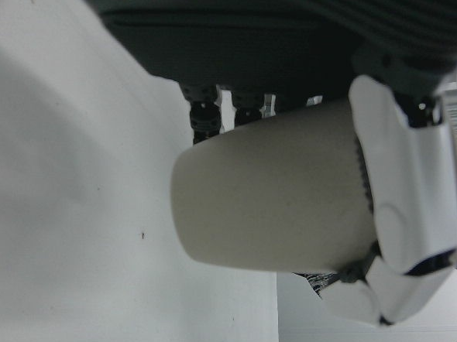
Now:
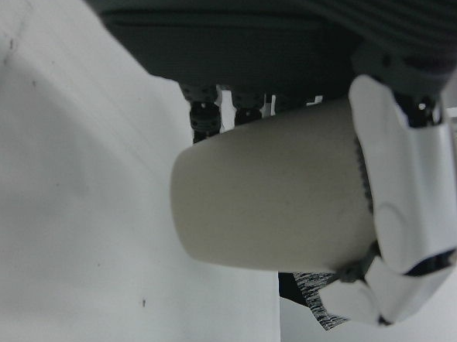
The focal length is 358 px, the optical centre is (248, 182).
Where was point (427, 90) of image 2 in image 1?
on the gripper
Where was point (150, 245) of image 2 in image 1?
[148, 183]
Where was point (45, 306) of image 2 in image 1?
[49, 214]
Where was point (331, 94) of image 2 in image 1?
on the gripper
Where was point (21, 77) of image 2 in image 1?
out of view
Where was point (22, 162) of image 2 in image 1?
[22, 74]
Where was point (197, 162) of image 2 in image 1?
moved
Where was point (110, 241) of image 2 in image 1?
[109, 170]
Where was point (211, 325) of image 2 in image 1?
[208, 272]
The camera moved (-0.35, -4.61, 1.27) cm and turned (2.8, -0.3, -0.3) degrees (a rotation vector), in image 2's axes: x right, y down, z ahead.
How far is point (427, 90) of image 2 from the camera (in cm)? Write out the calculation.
Same point in image 1: it moves with the camera, so can't triangulate
Depth by eye ~ 7.1 cm
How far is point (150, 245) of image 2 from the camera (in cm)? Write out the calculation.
Same point in image 1: (148, 183)
Lens distortion: small
With the camera's turn undone = (148, 183) rotated by (-2.8, 0.3, 0.3) degrees = (150, 200)
Disparity in y = 200 - 245 = -45 px
Pixels from centre = 200 - 182 = 18 px
Depth = (focal length * move down - pixels from centre * move ahead) / disparity = (358 * (-4.61) - 18 * 1.27) / (-45) = (-1650.38 - 22.86) / (-45) = -1673.24 / (-45) = 37.2 cm
